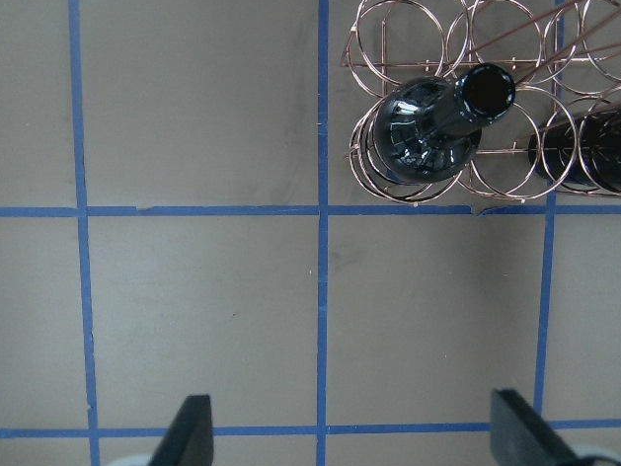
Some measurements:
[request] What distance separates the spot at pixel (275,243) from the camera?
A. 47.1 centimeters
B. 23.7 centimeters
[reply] A.
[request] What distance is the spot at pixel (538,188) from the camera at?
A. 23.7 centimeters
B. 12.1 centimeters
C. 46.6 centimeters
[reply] C.
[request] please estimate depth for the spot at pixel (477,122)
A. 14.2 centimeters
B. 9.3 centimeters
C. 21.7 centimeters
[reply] C.
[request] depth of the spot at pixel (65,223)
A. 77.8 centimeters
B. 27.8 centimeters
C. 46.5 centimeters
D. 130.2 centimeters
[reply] C.
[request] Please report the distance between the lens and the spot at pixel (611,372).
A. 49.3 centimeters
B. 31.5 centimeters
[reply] A.
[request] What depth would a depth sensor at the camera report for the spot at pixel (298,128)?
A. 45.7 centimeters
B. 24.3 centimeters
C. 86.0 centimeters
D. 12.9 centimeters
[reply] A.
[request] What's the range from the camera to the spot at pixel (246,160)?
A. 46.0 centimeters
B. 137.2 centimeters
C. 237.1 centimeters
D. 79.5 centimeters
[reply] A.
